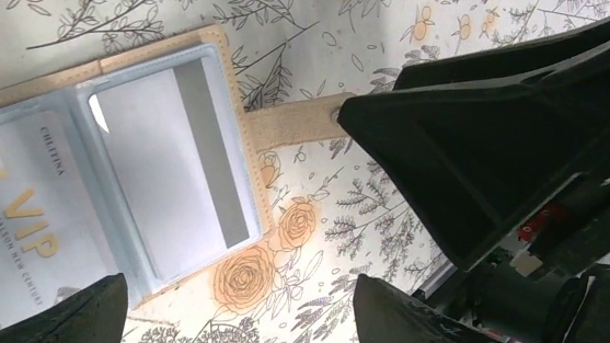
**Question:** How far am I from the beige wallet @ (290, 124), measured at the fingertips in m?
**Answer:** 0.121

